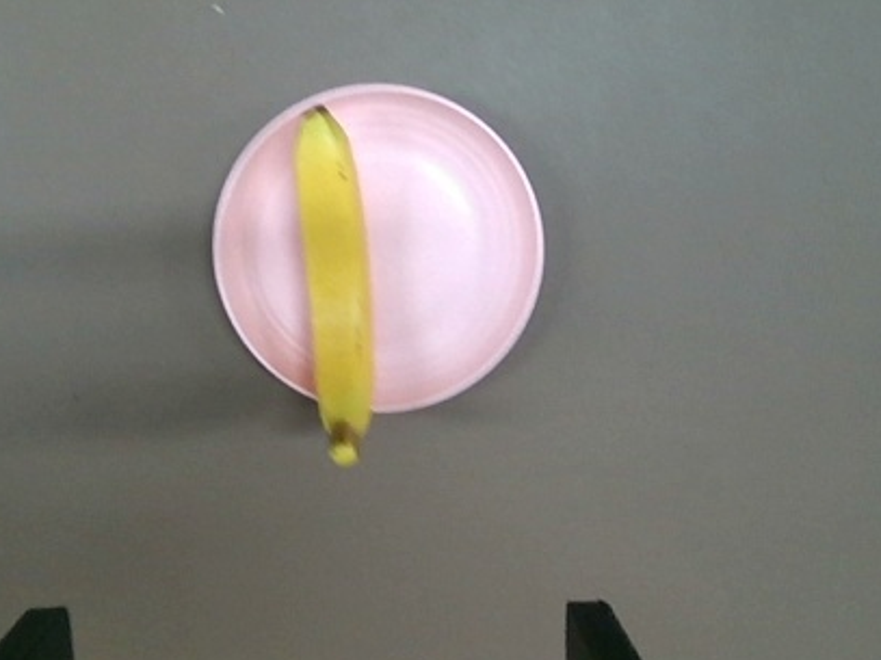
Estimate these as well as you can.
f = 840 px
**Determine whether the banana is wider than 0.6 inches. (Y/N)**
Y

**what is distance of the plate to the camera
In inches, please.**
20.1

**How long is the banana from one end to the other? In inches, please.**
8.0

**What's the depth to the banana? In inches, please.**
18.8

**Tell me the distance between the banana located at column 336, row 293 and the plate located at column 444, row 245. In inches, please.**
3.1

